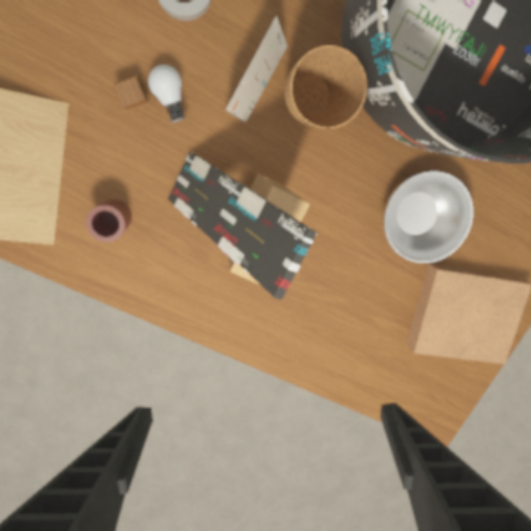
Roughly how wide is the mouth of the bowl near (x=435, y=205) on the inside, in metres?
0.093m
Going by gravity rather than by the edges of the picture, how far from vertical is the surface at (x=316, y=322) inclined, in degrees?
90°
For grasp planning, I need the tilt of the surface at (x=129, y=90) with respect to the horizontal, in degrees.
0°
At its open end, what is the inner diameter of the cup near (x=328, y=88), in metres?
0.062m
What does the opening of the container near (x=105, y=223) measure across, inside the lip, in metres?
0.025m
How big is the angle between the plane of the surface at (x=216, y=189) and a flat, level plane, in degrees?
62°
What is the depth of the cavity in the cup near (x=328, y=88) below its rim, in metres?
0.084m
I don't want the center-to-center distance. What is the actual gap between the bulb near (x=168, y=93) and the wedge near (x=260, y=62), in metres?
0.039m
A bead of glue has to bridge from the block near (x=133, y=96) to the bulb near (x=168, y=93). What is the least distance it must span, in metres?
0.007m
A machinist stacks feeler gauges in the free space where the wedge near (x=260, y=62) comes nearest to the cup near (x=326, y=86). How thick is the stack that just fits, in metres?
0.021m
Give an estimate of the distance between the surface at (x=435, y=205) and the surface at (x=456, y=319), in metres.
0.132m
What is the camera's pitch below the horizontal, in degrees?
73°
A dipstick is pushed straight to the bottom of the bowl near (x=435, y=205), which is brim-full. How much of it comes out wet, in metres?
0.030m
